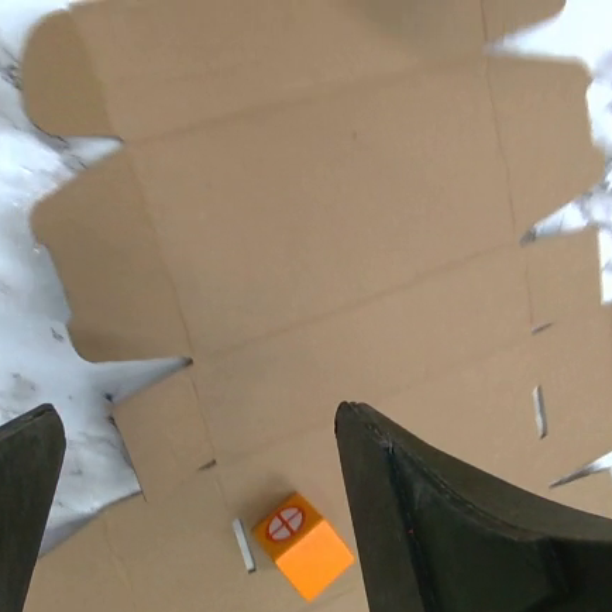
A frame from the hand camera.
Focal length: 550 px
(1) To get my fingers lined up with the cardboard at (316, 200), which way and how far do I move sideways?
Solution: Right 0.05 m.
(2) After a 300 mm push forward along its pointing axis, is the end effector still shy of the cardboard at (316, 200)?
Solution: No.
